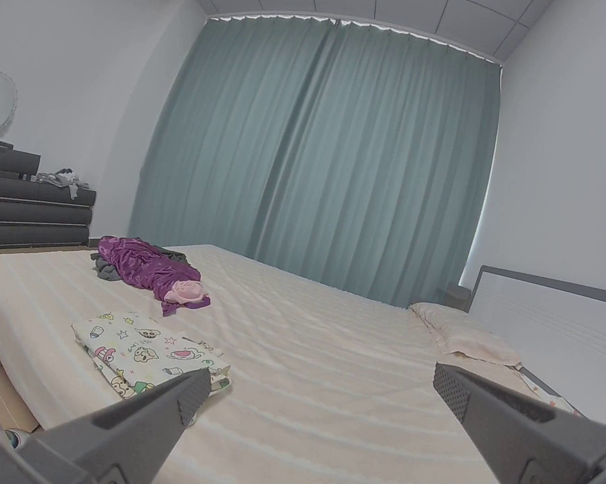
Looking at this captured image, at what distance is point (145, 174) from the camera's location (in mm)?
2275

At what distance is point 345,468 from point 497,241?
5.535 feet

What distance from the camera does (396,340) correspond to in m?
0.863

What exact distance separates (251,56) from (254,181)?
53.96 inches

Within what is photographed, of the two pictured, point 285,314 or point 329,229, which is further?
point 329,229

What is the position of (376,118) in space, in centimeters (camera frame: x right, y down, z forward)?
(60.9, -105.6, 183.2)

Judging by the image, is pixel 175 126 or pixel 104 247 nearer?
pixel 104 247

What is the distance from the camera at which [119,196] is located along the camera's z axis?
82.38 inches

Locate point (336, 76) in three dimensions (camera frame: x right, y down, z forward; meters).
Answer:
(0.289, -1.502, 1.891)

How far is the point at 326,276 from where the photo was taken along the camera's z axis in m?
1.918

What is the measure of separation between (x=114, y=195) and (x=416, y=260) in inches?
114.58

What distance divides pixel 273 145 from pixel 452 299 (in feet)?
6.433

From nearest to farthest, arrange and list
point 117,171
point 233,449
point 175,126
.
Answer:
point 233,449 < point 117,171 < point 175,126

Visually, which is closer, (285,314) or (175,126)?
(285,314)

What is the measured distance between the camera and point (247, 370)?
467 millimetres

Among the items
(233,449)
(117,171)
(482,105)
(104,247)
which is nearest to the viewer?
(233,449)

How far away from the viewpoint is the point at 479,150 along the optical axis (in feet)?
5.399

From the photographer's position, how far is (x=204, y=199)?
2.155m

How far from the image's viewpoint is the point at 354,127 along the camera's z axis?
6.126ft

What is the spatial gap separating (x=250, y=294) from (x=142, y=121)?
233.0 centimetres

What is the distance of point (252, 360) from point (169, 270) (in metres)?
0.446

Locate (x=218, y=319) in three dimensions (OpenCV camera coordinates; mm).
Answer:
(-252, 226, 663)

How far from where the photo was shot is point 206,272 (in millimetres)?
1062
